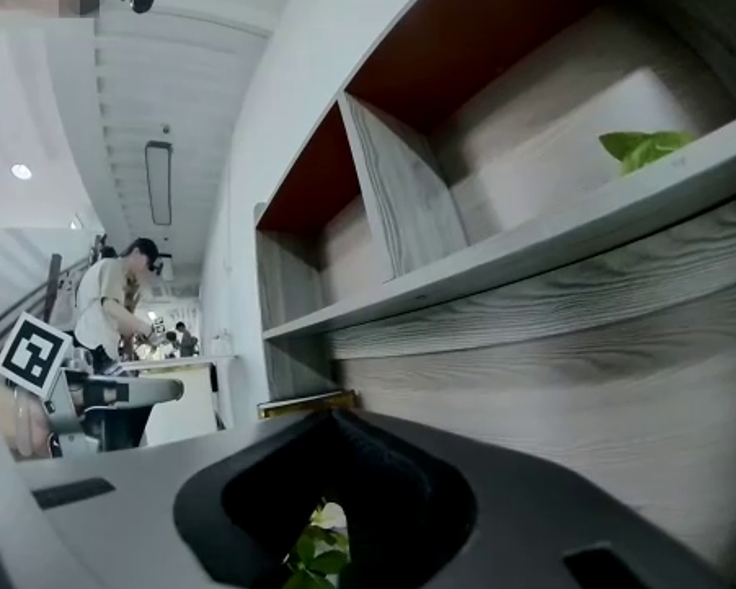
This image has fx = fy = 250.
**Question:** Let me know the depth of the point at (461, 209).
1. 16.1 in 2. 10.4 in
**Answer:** 2.

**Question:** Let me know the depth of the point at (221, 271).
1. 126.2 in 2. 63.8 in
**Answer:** 2.

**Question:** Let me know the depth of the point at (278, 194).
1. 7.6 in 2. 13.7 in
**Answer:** 2.

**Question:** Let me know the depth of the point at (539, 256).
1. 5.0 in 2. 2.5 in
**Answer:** 1.

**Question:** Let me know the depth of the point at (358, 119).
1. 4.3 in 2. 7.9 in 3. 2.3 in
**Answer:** 2.

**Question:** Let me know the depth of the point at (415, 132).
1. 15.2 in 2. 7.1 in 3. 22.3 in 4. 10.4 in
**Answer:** 4.

